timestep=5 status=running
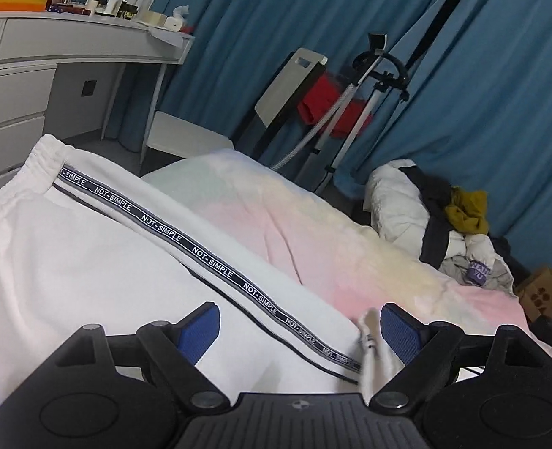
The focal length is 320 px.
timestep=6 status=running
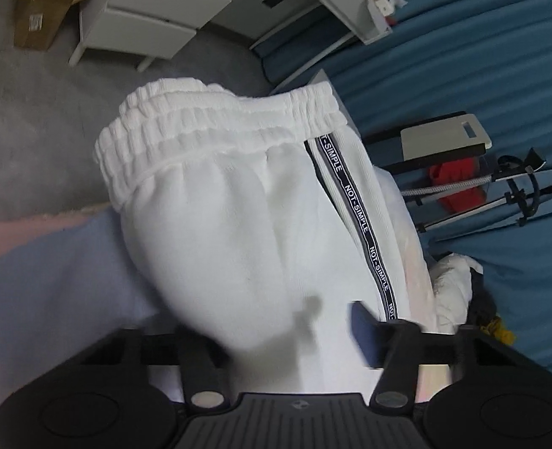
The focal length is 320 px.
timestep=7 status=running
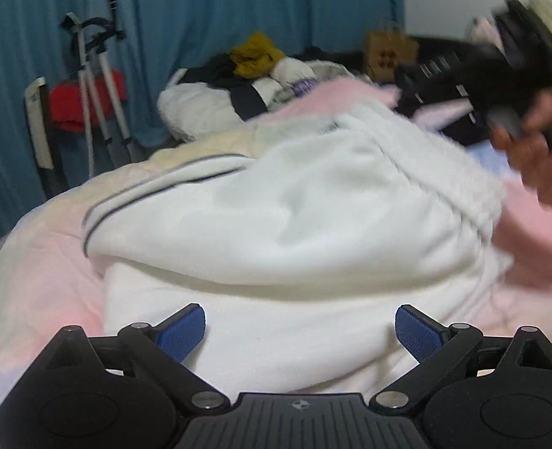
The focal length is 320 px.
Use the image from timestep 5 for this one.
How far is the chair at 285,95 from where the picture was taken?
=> 1.18 m
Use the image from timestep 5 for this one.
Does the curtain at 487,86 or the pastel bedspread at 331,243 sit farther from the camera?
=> The curtain
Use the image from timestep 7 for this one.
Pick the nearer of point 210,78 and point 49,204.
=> Point 49,204
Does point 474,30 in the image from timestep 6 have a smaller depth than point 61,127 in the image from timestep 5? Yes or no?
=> Yes
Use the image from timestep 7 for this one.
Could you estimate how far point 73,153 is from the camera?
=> 1.31 m
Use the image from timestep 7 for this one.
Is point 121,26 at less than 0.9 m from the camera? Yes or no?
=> No
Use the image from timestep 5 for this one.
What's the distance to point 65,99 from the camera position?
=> 1.32 m
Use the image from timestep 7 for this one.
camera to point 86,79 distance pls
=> 1.09 m
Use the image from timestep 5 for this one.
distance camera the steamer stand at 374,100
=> 1.25 m
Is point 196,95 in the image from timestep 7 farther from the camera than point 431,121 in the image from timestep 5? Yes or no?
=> No
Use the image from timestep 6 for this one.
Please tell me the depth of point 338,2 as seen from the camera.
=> 1.00 m
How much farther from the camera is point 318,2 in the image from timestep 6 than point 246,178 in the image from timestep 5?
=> 0.96 m
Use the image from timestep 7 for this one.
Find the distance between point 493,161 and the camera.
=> 0.41 m
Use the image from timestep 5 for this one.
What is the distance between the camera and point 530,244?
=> 1.48 m
